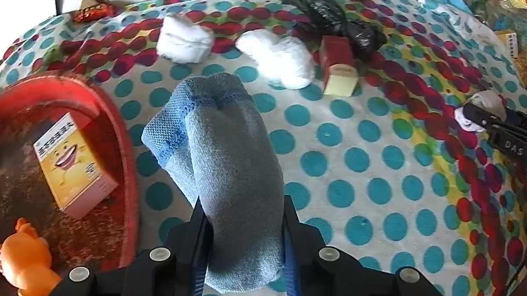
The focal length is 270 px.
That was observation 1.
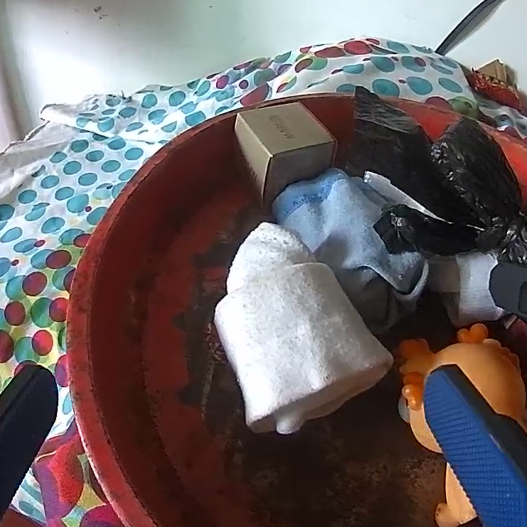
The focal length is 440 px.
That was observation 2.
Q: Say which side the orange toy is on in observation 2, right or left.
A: Right
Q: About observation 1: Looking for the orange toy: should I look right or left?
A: Left
